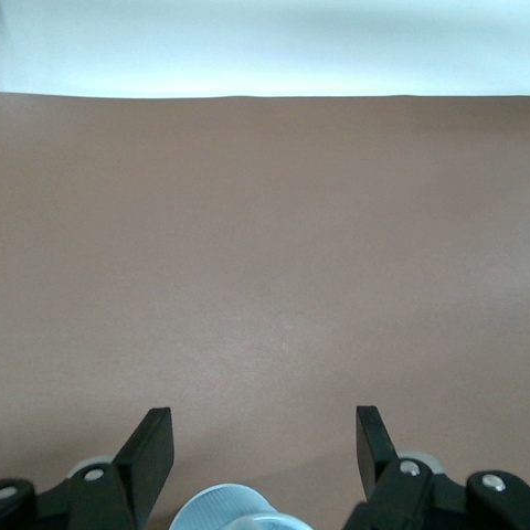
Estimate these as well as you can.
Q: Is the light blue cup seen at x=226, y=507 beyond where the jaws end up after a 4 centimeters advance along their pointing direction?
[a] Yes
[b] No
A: a
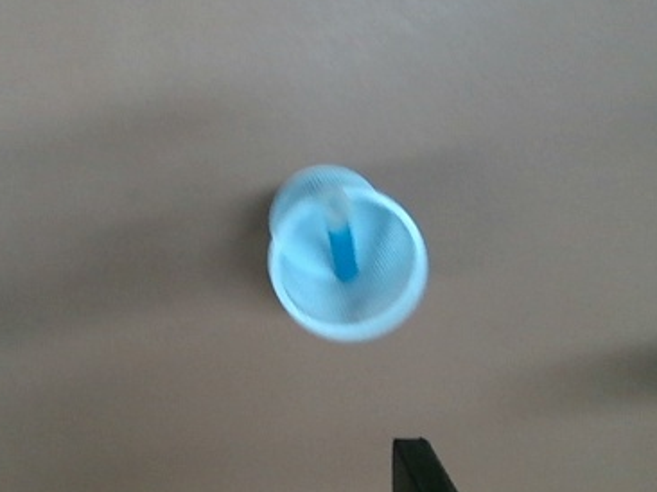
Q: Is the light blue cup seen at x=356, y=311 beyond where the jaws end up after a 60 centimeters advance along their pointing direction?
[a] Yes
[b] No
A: b
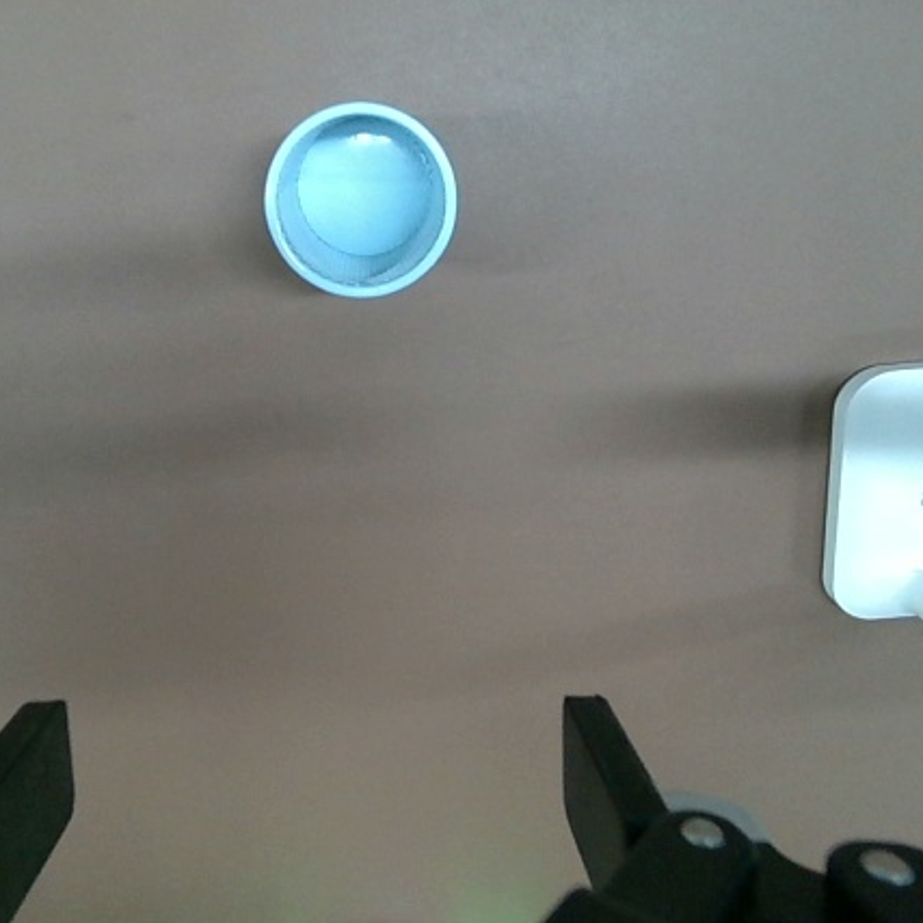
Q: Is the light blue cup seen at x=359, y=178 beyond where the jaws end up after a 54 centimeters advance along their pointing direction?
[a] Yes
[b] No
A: b
